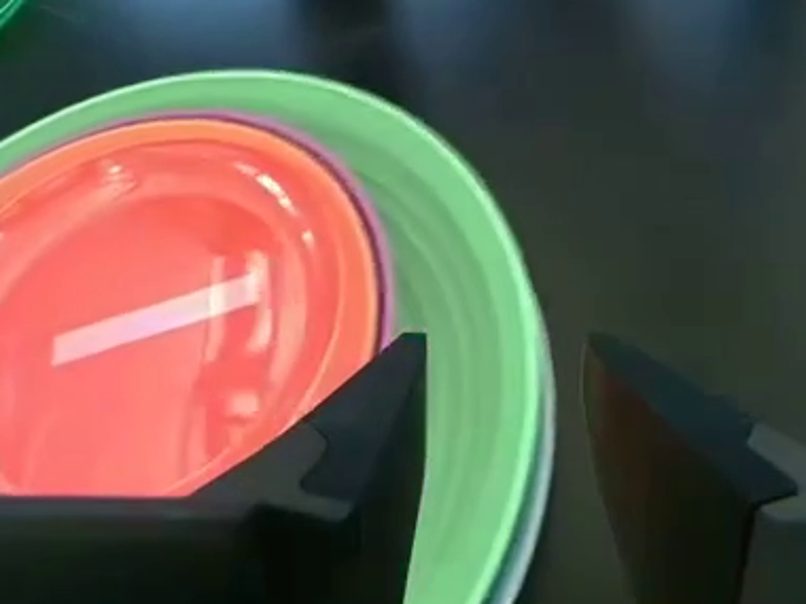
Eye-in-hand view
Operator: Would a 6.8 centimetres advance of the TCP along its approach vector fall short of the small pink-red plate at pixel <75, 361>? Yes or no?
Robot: Yes.
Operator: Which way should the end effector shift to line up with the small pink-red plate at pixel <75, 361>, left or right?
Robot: Left.
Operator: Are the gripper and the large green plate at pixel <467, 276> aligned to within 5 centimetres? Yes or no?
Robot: Yes.
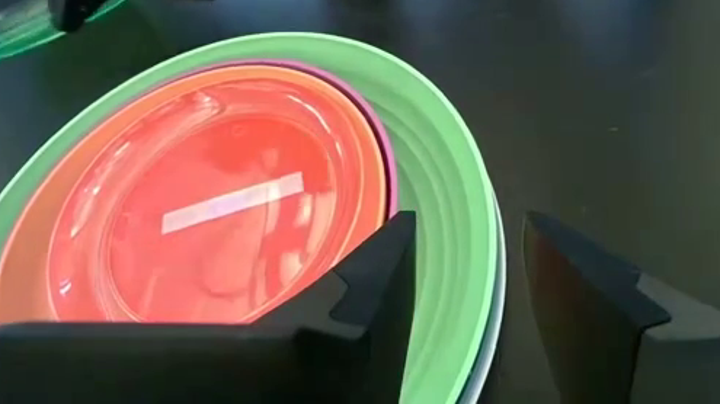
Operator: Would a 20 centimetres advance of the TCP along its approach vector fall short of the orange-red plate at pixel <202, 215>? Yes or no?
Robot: No.
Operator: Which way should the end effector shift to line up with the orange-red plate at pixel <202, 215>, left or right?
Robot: Left.
